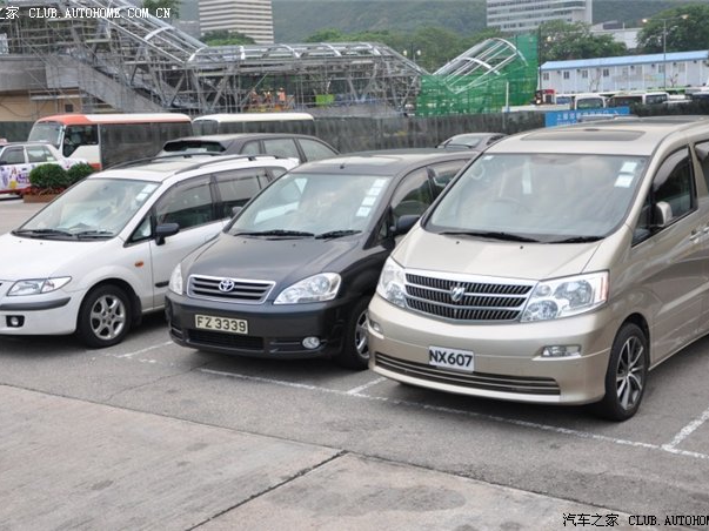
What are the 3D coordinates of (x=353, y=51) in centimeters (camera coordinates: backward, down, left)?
(-5563, -1320, 7)

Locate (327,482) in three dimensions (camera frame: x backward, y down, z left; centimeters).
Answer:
(-521, 125, 16)

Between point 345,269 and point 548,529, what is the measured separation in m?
3.26

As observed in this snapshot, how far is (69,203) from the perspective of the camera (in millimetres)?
9612

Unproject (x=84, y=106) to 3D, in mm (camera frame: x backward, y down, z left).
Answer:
(-49456, -8675, 14722)

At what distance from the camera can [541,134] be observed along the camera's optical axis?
752 cm

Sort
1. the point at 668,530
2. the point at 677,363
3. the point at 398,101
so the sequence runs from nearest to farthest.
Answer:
the point at 668,530, the point at 677,363, the point at 398,101

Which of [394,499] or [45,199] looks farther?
[45,199]

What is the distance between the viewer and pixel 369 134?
32558mm

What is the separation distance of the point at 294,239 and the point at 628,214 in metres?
2.95

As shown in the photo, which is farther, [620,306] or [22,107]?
[22,107]

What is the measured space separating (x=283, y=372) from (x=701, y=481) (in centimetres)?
364

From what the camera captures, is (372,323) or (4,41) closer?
(372,323)

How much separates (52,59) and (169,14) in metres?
15.7

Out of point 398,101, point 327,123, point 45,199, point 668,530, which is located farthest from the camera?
point 398,101

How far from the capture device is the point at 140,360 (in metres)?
8.25

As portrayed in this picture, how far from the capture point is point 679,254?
663 centimetres

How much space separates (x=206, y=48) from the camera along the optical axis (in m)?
51.5

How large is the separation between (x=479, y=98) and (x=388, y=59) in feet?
33.0

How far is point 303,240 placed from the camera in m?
7.83

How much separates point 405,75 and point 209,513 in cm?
5609

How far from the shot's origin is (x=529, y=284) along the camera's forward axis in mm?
5833

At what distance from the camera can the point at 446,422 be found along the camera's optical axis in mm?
6168
